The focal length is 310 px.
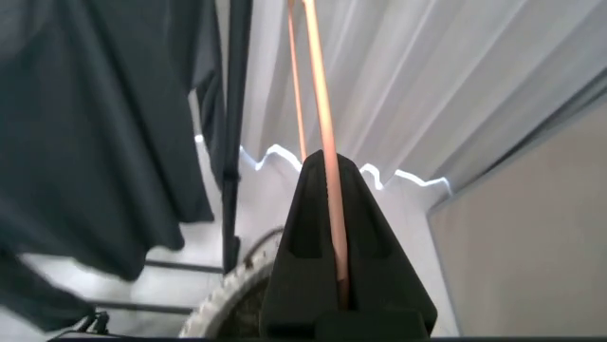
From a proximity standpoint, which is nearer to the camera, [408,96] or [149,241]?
[149,241]

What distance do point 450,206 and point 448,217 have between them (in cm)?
4.6

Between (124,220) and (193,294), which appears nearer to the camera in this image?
(124,220)

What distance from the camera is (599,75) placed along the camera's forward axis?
940 mm

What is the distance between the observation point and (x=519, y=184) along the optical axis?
1013 millimetres

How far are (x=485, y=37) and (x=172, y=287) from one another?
1.295 metres

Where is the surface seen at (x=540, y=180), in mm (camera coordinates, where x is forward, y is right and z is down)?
(953, 756, 34)

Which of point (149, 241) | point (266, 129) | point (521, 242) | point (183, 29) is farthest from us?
point (266, 129)

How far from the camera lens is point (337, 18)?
904mm

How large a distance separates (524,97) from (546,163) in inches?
12.39

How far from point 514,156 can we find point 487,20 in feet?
1.516

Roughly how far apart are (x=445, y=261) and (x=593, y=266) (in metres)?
0.508

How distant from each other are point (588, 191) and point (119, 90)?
1.139 meters

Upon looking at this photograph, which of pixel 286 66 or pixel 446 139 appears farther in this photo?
pixel 446 139

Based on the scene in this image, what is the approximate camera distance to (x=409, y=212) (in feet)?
4.763

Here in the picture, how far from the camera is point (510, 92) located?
1111mm

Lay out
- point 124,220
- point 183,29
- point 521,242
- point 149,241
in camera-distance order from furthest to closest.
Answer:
point 521,242 → point 149,241 → point 124,220 → point 183,29

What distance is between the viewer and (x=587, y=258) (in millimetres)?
808

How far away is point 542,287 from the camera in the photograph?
2.963 feet

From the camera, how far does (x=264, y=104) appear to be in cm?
109.9

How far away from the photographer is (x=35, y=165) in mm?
388

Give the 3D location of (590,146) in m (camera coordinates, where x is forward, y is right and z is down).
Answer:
(0.848, 0.816, -0.066)

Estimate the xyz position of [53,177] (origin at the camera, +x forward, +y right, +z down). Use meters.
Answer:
(0.419, -0.345, 0.010)
